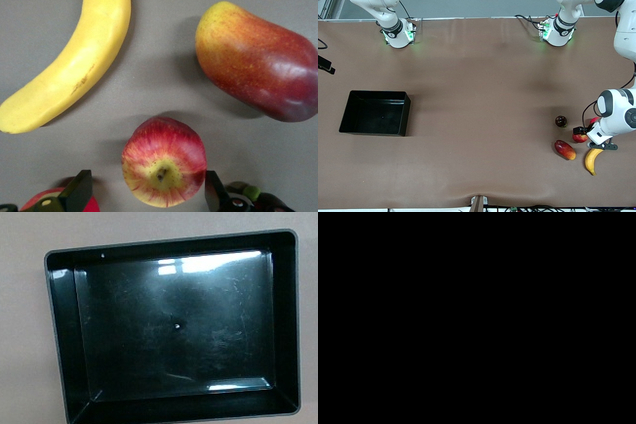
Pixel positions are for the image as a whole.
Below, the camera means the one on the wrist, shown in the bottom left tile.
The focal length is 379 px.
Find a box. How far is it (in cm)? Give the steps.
Pixel: (187, 411)
Edges: (56, 339), (297, 321)
Span in the image = √((297 - 56)² + (339 - 321)²) = 242 px
Physical span ≈ 32.9 cm
Depth = focal length · physical span / span in the image = 379 · 32.9 / 242 = 51.5 cm
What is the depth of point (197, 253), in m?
0.573
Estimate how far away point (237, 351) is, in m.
0.601
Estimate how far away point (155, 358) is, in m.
0.609
